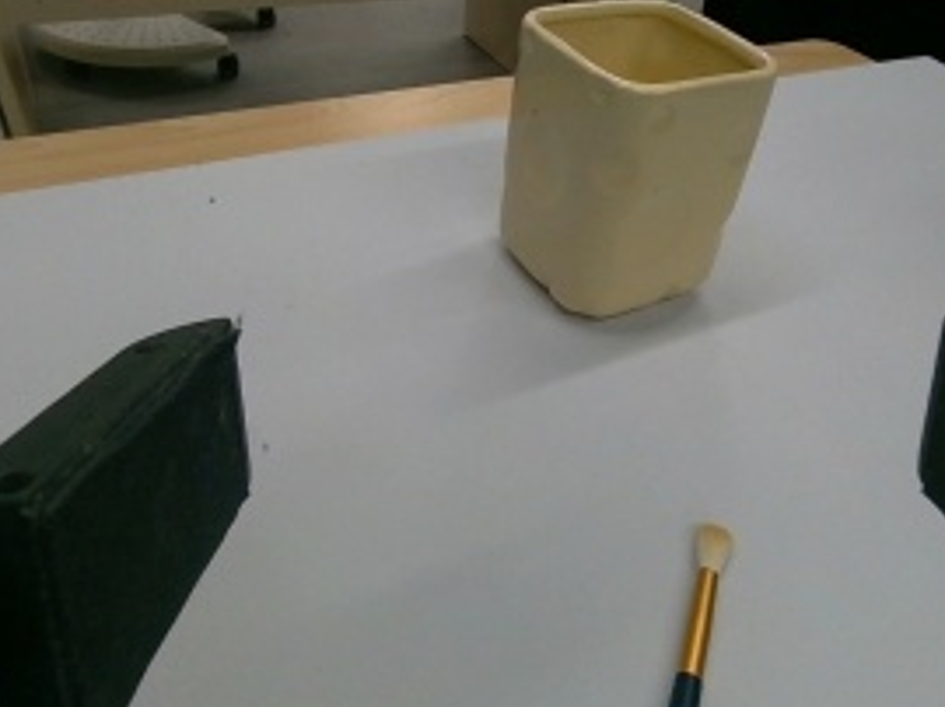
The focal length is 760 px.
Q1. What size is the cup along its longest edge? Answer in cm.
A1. 13.5 centimetres

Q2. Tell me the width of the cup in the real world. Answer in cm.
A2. 9.5 centimetres

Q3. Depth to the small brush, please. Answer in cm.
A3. 24.6 centimetres

